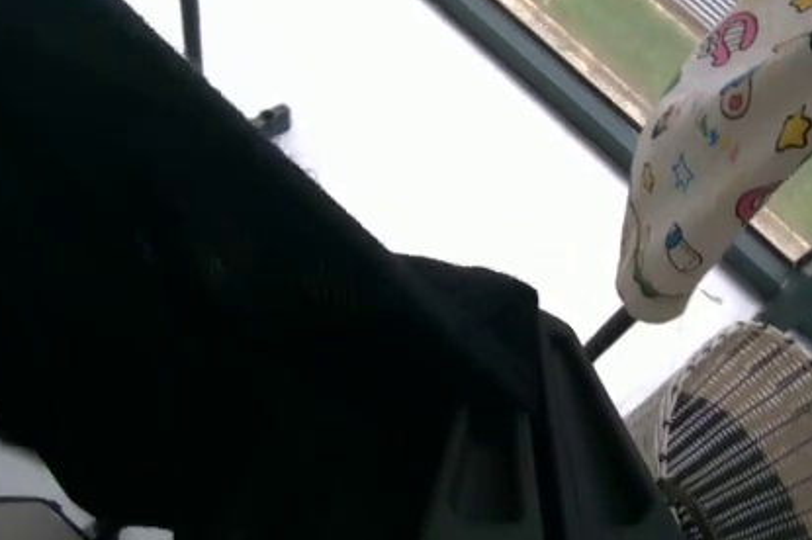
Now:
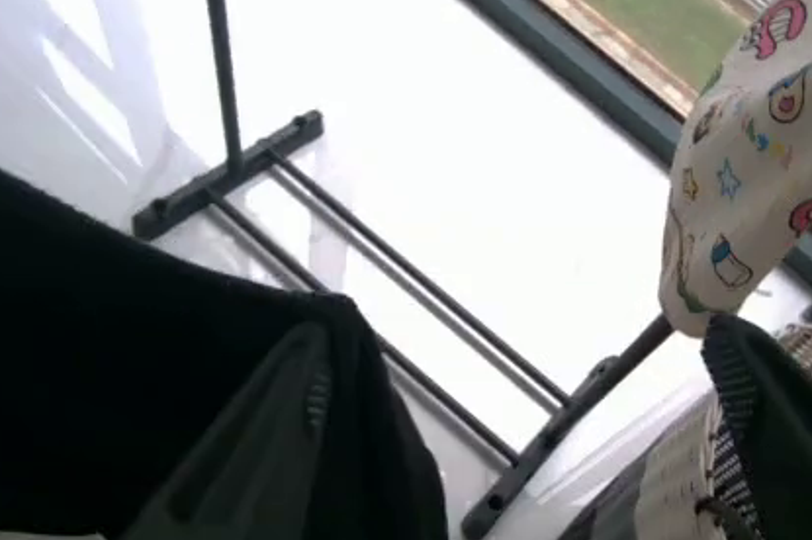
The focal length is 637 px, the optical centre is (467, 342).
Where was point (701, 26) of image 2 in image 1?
[662, 43]
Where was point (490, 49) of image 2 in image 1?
[459, 56]
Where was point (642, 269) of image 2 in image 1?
[602, 273]
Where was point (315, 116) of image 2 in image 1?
[283, 110]
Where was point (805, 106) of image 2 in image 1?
[751, 103]
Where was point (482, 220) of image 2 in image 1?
[448, 220]
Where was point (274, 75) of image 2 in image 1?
[245, 69]
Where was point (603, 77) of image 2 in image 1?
[568, 88]
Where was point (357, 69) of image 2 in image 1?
[327, 68]
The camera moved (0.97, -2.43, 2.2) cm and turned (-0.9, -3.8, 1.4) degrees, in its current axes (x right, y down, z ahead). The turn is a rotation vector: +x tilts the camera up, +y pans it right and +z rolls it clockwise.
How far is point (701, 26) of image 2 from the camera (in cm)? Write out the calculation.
Match in image 1: (662, 43)
Lens distortion: small
With the camera's turn undone = (662, 43) rotated by (0.9, 3.8, -1.4) degrees = (703, 18)
Disparity in y = 18 - 26 = -8 px, too small to triangulate
Depth by eye ≈ 125.0 cm
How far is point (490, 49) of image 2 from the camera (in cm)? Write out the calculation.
Match in image 1: (459, 56)
Lens distortion: small
With the camera's turn undone = (459, 56) rotated by (0.9, 3.8, -1.4) degrees = (494, 43)
Disparity in y = 43 - 49 = -6 px, too small to triangulate
Depth by eye ≈ 145.9 cm
